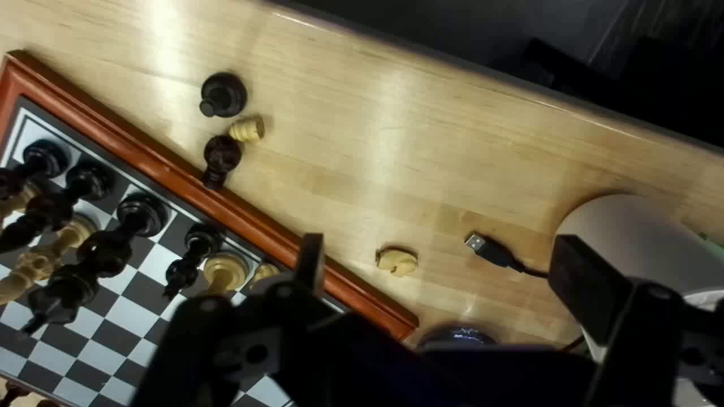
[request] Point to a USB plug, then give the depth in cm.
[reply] (491, 251), 33 centimetres
